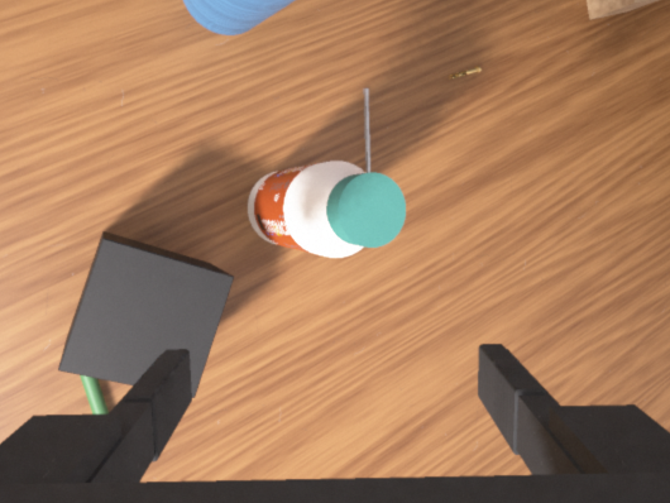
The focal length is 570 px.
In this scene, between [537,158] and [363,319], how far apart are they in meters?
0.173

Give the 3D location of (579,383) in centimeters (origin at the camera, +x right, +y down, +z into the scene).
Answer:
(18.8, 10.2, 43.6)

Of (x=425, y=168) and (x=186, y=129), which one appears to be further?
(x=425, y=168)

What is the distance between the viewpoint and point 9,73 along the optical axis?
278 mm

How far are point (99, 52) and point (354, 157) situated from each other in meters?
0.153

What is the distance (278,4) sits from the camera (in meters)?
0.247

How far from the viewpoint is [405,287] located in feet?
1.218

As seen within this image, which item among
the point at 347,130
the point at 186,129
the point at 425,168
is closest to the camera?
the point at 186,129

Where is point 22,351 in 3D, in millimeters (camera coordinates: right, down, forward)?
(-159, 51, 290)

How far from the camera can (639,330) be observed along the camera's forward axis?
1.496 feet

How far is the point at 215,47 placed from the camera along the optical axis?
1.029 feet

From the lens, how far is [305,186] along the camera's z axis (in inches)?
9.73

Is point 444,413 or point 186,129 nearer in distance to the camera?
point 186,129

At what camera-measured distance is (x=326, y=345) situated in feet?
1.159

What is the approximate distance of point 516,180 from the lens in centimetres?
39.9

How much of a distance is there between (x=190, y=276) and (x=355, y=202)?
0.276 feet

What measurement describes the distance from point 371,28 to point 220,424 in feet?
0.837
